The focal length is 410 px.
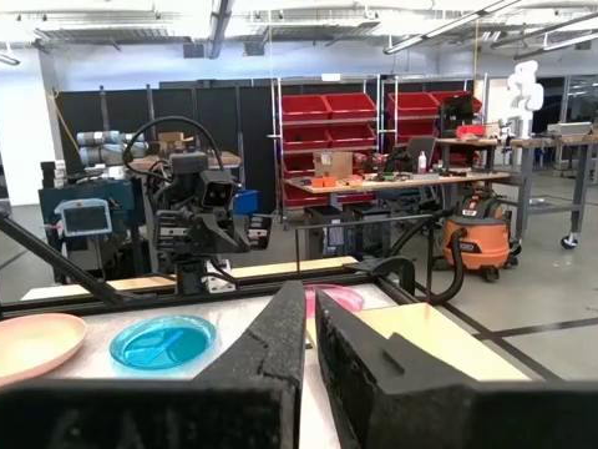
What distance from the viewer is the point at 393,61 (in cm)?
503.7

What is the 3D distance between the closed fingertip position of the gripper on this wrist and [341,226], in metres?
2.88

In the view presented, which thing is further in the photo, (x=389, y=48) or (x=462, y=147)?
(x=389, y=48)

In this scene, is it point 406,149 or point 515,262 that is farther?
point 406,149

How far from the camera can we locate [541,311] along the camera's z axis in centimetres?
247.0

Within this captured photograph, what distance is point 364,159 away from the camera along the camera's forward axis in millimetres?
3522

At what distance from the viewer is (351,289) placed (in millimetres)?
778

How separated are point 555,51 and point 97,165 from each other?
547.0 centimetres

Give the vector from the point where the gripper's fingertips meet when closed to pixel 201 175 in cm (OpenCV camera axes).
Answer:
(-15.4, -9.5, 50.5)

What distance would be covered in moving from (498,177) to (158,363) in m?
3.43

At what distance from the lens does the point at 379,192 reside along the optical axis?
3.49 meters

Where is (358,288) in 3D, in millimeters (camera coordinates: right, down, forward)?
(112, 124, 788)

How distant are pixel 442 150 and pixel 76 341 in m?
3.72

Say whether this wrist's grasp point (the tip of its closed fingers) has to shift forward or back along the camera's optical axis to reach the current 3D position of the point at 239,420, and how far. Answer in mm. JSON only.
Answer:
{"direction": "back", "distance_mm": 74}

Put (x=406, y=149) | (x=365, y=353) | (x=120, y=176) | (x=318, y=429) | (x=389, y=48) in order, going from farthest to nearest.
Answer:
(x=389, y=48) → (x=406, y=149) → (x=120, y=176) → (x=318, y=429) → (x=365, y=353)

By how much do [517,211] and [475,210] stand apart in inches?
21.04

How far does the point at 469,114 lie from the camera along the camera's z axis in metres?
4.06

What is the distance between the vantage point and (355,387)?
7.1 cm

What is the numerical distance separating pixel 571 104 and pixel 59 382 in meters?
6.30

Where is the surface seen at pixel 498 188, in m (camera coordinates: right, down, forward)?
(1.699, -0.304, 3.581)

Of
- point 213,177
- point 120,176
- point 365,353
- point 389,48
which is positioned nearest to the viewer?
point 365,353

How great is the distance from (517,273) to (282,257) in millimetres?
1771

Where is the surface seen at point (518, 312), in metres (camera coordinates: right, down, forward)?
(1.292, 0.520, 2.477)

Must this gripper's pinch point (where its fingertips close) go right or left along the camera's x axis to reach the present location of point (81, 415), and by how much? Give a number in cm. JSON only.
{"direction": "left", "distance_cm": 2.1}

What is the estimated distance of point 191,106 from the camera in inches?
152.57

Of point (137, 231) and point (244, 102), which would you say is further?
point (244, 102)

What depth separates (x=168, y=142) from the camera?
3.11m
